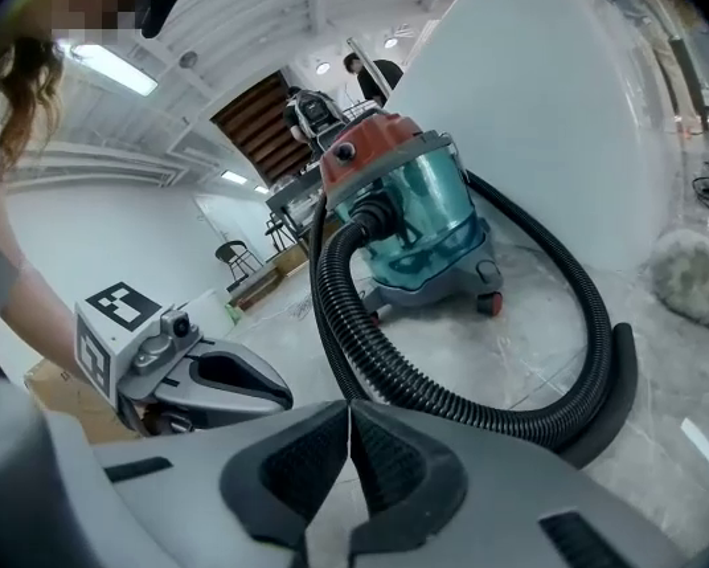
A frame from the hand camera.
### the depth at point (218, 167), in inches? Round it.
The depth is 137 inches.

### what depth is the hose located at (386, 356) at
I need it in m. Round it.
I'd say 0.15 meters.

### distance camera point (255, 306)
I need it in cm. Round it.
It's roughly 213 centimeters from the lens.

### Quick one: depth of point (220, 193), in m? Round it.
I'd say 4.27 meters.

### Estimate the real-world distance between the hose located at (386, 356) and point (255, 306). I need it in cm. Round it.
Roughly 229 centimeters.

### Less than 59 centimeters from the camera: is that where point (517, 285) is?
Yes.

